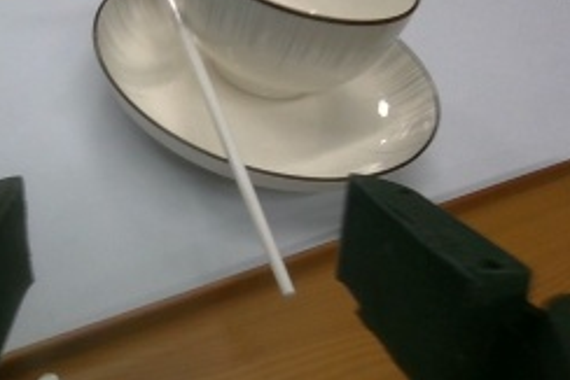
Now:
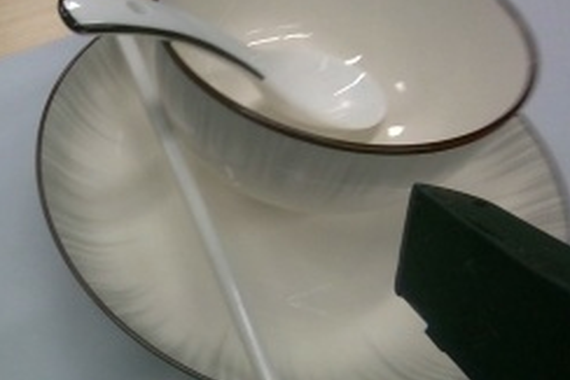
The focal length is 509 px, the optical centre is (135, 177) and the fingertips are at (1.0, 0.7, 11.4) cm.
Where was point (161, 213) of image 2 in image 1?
[166, 89]
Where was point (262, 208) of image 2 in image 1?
[240, 92]
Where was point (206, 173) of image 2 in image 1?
[210, 62]
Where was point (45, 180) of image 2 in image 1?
[101, 47]
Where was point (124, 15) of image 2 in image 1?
out of view
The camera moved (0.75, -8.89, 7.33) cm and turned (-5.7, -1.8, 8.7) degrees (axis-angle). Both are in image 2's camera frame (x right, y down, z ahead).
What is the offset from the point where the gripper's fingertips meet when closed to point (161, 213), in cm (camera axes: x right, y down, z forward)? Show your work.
Match in image 1: (166, 89)
Lens distortion: small
With the camera's turn undone = (166, 89) rotated by (5.7, 1.8, -8.7) degrees = (165, 31)
Parallax in y = 31 - 213 = -182 px
Pixels from centre = 31 - 177 = -146 px
Depth = (focal length * move down - pixels from centre * move ahead) / parallax = (509 * (-8.89) - (-146) * 7.33) / (-182) = (-4525.01 - (-1070.18)) / (-182) = -3454.83 / (-182) = 19.0 cm
Right of the camera = (x - centre x) * depth / focal length = (161 - 135) * 19.0 / 509 = 1.0 cm
Down from the camera = (y - centre y) * depth / focal length = (213 - 177) * 19.0 / 509 = 1.3 cm
Offset = (right, down, depth) - fingertips = (1.0, 1.3, 19.0) - (1.0, 0.7, 11.4) = (0.0, 0.6, 7.6) cm
Would the fingertips close on that exact spot? no
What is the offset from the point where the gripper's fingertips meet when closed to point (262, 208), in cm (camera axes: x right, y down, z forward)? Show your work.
Match in image 1: (240, 92)
Lens distortion: small
With the camera's turn undone = (240, 92) rotated by (5.7, 1.8, -8.7) degrees = (241, 22)
Parallax in y = 22 - 208 = -186 px
Pixels from centre = 22 - 177 = -155 px
Depth = (focal length * move down - pixels from centre * move ahead) / parallax = (509 * (-8.89) - (-155) * 7.33) / (-186) = (-4525.01 - (-1136.15)) / (-186) = -3388.86 / (-186) = 18.2 cm
Right of the camera = (x - centre x) * depth / focal length = (262 - 135) * 18.2 / 509 = 4.5 cm
Down from the camera = (y - centre y) * depth / focal length = (208 - 177) * 18.2 / 509 = 1.1 cm
Offset = (right, down, depth) - fingertips = (4.5, 1.1, 18.2) - (1.0, 0.7, 11.4) = (3.5, 0.4, 6.8) cm
Would the fingertips close on that exact spot? no
